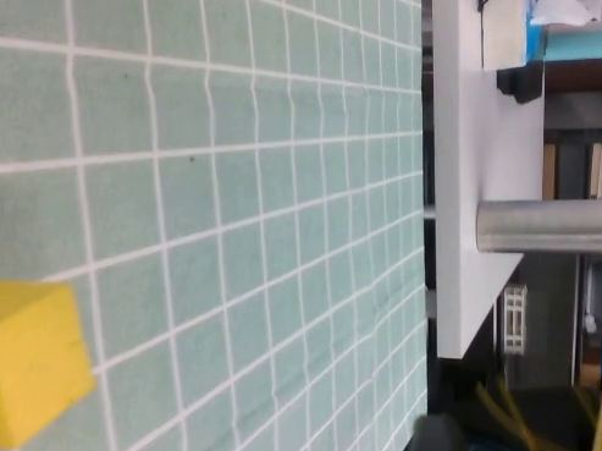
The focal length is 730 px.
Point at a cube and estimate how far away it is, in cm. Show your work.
Pixel: (36, 359)
Endpoints: (47, 282), (47, 425)
Apparent size = 425 - 282 = 143 px
Physical size ≈ 4.1 cm
Distance from the camera = focal length * physical size / apparent size = 730 * 4.1 / 143 = 20.9 cm
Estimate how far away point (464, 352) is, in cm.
98.9
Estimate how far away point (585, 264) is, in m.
2.404
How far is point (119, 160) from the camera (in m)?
0.291
